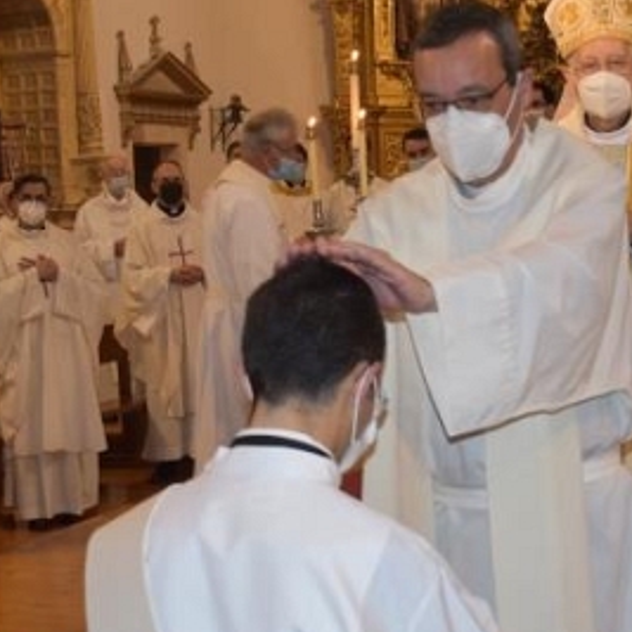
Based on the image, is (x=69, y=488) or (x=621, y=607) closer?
(x=621, y=607)

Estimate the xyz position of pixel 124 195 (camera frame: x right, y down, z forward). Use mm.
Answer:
(-1455, -919, 14898)

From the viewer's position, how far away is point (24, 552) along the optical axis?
9.34 metres

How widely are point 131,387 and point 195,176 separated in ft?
17.7

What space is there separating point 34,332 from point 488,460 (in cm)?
777

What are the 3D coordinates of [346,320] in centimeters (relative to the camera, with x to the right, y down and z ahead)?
(4, 1, 246)

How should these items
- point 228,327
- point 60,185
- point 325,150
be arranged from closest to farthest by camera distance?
point 228,327 → point 60,185 → point 325,150

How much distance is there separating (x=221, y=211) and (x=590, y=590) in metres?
5.49

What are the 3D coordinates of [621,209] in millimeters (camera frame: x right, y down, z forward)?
(579, -203, 3641)

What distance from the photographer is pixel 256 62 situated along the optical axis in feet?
64.7

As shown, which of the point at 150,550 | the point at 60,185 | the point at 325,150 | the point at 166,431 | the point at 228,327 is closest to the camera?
the point at 150,550

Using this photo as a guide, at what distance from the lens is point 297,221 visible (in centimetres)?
1250

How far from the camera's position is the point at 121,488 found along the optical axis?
12.1 m

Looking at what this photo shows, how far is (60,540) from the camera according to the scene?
972 centimetres

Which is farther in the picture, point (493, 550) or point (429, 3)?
point (429, 3)

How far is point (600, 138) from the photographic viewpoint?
18.2 ft

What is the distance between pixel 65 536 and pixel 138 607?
7.56m

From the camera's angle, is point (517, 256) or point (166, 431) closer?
point (517, 256)

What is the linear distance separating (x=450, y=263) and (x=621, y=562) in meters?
0.74

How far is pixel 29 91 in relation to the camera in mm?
16702

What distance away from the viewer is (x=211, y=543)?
2375 mm

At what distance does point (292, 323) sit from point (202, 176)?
16563 mm

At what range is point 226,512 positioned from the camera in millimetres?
2378
